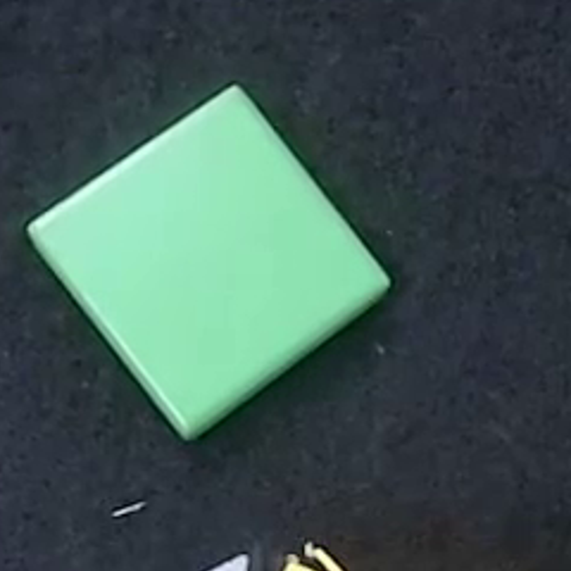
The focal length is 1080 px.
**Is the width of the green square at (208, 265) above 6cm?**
No

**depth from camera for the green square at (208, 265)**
144mm

